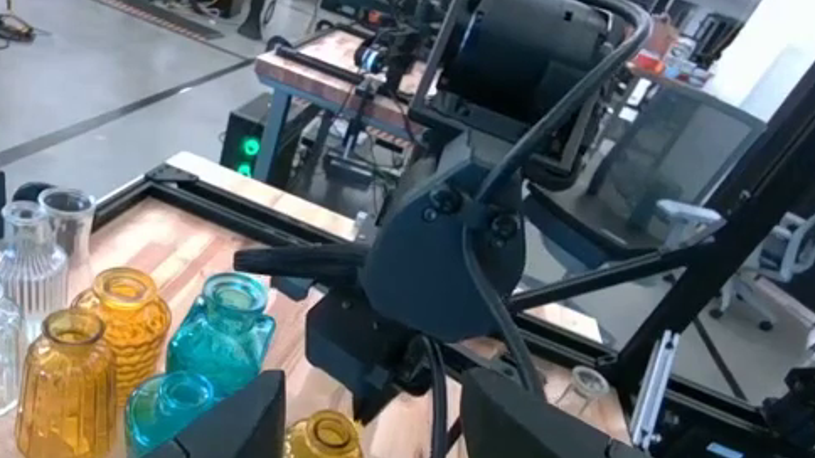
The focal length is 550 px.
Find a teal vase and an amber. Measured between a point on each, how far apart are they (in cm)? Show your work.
Teal vase: at (169, 399), depth ≈ 33.9 cm
Amber: at (322, 448), depth ≈ 32.1 cm
Difference in the image plane ≈ 9.9 cm
Depth difference = 33.9 − 32.1 = 1.8 cm
Total distance = √(difference in the image plane² + depth difference²) = √(9.9² + 1.8²) = 10.1 cm
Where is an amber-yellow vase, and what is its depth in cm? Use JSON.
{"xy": [64, 425], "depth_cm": 35.4}
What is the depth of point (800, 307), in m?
3.62
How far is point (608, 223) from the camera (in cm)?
237.3
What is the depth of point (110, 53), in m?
3.92
